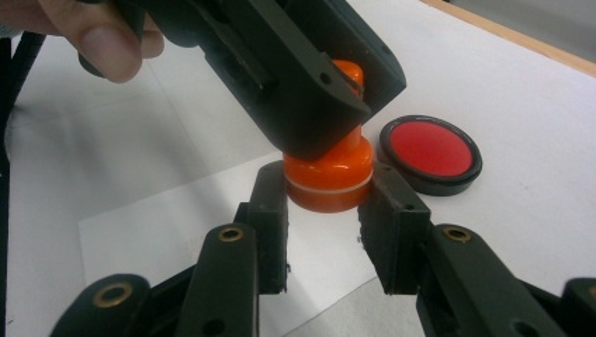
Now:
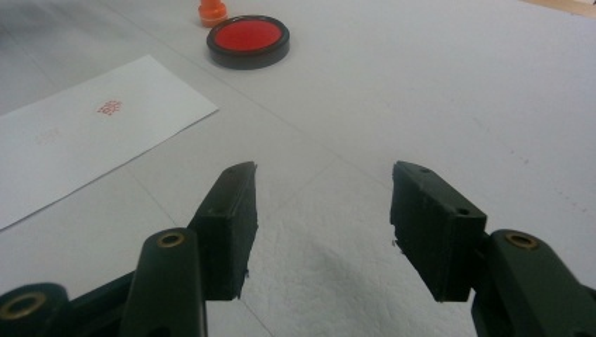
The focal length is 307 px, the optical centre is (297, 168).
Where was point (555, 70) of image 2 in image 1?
out of view
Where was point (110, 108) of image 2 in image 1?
hidden
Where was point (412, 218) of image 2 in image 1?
on the gripper
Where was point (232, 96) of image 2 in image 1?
hidden
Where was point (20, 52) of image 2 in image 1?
[166, 105]
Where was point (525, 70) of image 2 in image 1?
out of view
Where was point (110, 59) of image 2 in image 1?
[261, 137]
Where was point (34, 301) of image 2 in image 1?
on the gripper
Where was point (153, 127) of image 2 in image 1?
[324, 266]
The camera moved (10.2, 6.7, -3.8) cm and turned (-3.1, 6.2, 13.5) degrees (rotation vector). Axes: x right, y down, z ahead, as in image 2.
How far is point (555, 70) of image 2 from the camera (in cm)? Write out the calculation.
Match in image 1: out of view, so can't triangulate
Estimated depth ~ 23.1 cm
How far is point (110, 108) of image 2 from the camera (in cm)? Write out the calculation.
Match in image 1: hidden, so can't triangulate
Estimated depth ~ 21.4 cm
